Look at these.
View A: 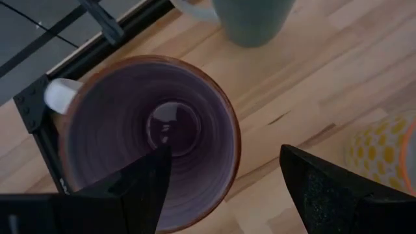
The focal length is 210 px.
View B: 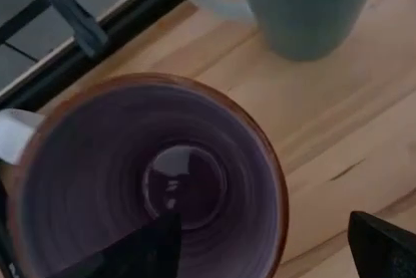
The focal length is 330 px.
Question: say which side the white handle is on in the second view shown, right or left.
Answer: Left

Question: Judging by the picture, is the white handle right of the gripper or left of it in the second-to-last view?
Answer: Left

